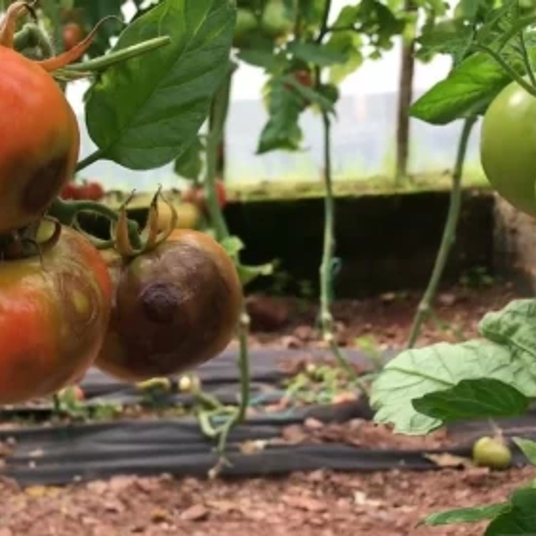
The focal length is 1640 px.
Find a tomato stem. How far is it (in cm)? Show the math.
Position in the image: (445, 235)
Endpoints: (411, 348), (474, 117)
Size in pixels = sqrt((474 - 411)^2 + (348 - 117)^2) = 239 px
Actual size: about 21.5 cm
Depth = focal length * actual size / size in pixels = 1640 * 21.5 / 239 = 147.5 cm
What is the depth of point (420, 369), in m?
0.74
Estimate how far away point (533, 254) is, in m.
2.18
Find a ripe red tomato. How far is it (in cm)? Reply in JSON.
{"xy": [8, 315], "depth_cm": 65.2}
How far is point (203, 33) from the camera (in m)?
0.67
